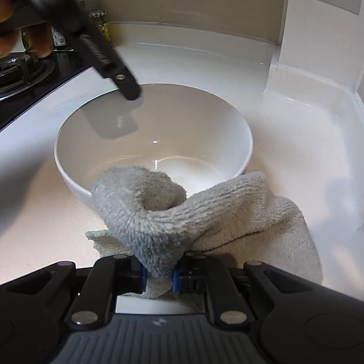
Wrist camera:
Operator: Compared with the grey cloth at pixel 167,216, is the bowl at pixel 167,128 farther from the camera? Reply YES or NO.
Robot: YES.
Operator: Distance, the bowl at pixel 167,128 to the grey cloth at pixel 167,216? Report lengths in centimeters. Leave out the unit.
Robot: 15.9
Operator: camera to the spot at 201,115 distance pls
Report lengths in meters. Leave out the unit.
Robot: 0.226
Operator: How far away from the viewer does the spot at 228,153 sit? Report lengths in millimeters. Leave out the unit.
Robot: 214
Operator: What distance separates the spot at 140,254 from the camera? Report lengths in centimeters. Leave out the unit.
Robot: 9.8
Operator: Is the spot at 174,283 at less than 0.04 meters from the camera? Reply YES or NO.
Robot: NO.
